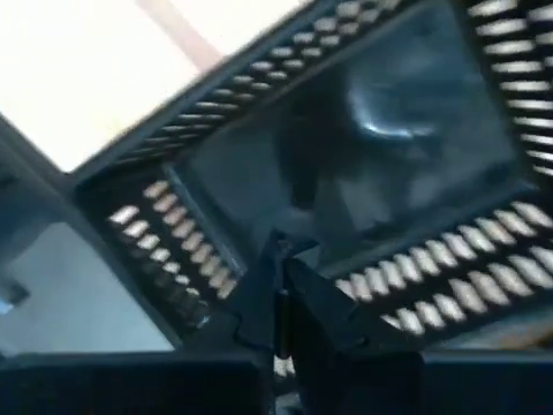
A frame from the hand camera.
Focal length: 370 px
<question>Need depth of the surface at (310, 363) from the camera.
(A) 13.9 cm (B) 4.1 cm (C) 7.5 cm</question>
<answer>C</answer>
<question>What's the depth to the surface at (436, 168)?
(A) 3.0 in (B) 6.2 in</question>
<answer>B</answer>
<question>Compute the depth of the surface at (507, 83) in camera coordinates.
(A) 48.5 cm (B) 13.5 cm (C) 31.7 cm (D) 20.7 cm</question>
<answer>B</answer>
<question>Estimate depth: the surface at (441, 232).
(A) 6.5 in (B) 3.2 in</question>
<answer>A</answer>
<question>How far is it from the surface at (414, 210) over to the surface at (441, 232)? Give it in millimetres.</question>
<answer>15 mm.</answer>
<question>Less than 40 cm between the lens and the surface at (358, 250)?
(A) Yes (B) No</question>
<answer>A</answer>
